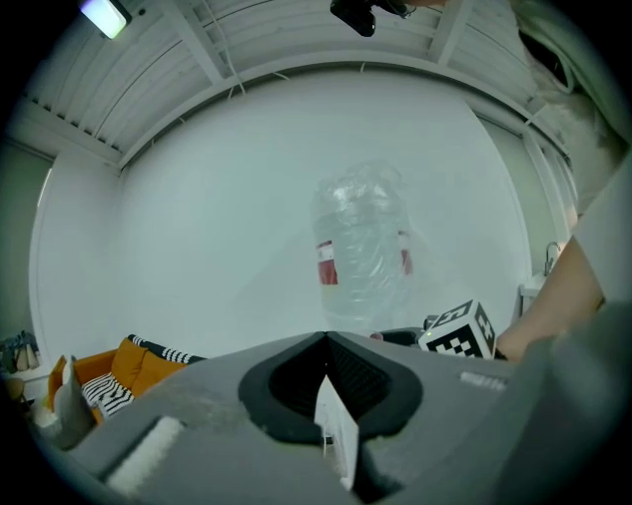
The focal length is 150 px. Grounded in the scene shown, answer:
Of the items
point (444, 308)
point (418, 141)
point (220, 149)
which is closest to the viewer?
point (444, 308)

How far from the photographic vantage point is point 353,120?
27.08 inches

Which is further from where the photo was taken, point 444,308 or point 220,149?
point 220,149

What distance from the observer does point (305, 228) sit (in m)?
0.651

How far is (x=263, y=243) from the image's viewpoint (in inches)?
26.14

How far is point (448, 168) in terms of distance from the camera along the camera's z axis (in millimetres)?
606

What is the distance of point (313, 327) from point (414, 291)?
0.467 m

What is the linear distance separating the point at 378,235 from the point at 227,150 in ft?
3.341

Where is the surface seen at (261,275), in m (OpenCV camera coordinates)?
(-0.247, 0.105, 0.650)

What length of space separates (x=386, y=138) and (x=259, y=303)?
3.505 feet

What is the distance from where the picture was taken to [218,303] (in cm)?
65.7

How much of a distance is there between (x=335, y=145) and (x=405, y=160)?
36.9 cm

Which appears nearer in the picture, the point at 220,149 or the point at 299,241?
the point at 299,241

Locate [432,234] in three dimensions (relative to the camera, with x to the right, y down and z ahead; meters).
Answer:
(0.536, -0.086, 0.586)

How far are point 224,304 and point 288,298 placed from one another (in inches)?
13.29

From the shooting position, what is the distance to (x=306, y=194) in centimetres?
66.6

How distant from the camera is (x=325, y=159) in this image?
2.217 feet

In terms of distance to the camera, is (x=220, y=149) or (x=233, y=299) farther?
(x=220, y=149)

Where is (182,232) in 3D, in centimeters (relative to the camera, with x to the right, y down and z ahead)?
(-79.5, -12.3, 72.2)

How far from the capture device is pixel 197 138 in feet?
2.665

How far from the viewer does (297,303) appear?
62.1 centimetres

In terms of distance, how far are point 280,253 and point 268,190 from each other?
0.325 meters

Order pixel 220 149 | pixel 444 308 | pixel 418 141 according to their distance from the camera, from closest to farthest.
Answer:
pixel 444 308 < pixel 418 141 < pixel 220 149
